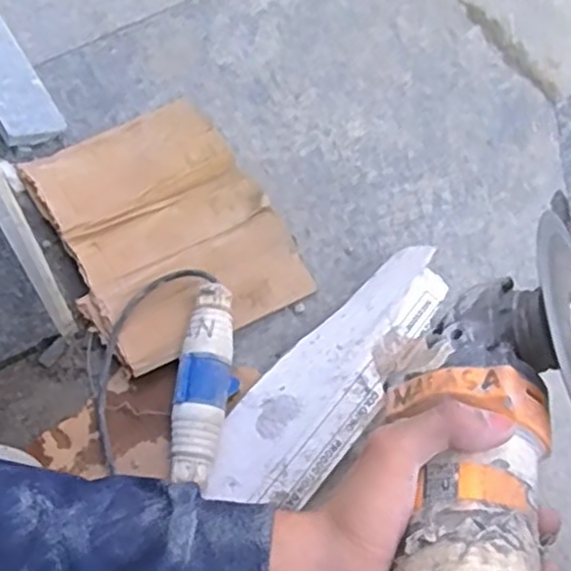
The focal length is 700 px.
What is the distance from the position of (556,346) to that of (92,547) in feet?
0.78

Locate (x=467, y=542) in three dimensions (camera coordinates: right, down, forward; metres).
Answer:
(0.074, 0.105, 0.284)

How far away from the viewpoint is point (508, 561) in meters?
0.28

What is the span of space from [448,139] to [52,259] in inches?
18.65

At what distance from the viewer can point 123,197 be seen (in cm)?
77.0

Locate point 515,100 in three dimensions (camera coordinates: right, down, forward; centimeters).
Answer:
(26.5, -21.1, 90.4)

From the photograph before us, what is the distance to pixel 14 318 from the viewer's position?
0.63 m

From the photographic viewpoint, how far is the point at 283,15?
95.1cm

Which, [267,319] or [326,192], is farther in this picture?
[326,192]

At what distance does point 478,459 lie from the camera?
31.0 centimetres

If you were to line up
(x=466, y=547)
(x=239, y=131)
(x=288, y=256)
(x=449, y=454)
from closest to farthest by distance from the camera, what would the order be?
(x=466, y=547)
(x=449, y=454)
(x=288, y=256)
(x=239, y=131)

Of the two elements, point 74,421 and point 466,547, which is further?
point 74,421

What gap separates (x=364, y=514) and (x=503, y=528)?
0.06 meters

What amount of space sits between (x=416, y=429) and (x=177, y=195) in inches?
20.94

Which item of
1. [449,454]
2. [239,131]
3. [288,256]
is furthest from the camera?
[239,131]

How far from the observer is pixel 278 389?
686mm

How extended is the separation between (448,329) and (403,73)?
0.62 m

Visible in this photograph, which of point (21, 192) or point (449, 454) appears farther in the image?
point (21, 192)

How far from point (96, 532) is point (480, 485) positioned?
0.17 m

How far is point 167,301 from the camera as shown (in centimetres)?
70.8

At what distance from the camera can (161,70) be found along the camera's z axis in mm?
893

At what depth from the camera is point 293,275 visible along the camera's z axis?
0.75 metres

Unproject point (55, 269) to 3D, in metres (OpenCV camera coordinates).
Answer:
(-0.250, -0.017, 0.749)
